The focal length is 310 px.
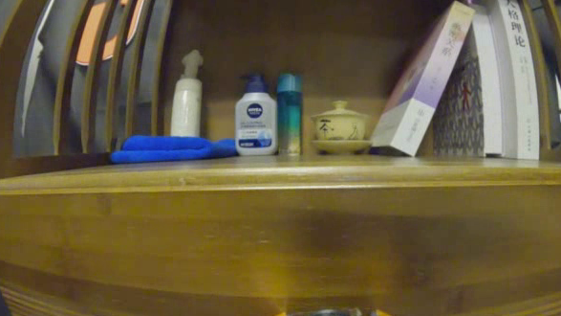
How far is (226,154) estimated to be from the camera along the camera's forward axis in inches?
16.03

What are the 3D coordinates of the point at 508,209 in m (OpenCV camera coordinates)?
(0.109, 0.025, 0.117)

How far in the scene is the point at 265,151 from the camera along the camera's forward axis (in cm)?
45.3

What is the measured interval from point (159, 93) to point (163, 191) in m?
0.424

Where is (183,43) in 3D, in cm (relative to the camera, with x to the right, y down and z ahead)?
(-18.6, -24.3, 51.0)

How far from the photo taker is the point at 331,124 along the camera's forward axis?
407 mm

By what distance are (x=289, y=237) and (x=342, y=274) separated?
3.1cm

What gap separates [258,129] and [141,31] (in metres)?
0.269

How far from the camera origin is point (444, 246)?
0.398 ft

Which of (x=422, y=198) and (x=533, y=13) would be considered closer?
(x=422, y=198)

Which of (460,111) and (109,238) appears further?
(460,111)

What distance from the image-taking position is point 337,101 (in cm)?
43.7

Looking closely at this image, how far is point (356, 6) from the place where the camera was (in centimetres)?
48.0

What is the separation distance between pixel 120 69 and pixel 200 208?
1.139ft

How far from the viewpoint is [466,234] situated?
0.120 m

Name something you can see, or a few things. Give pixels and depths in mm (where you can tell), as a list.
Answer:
- saucer (341, 148)
- lotion bottle (255, 117): 451 mm
- folded blue cloth (171, 149): 360 mm
- wooden cabinet (316, 249): 129 mm
- white spray bottle (186, 94): 464 mm

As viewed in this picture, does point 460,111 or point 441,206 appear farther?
point 460,111

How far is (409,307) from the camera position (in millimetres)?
124
